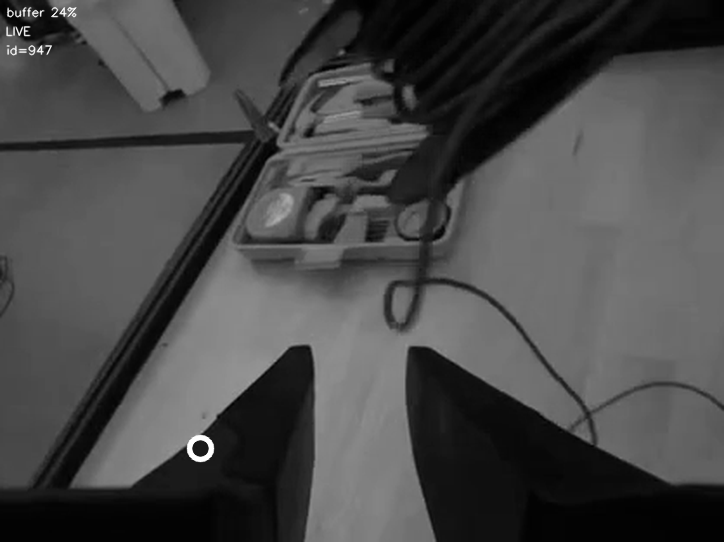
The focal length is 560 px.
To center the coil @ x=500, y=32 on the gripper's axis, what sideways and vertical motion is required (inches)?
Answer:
0.9 in right, 2.5 in up
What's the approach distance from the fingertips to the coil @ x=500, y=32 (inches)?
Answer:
0.3 in
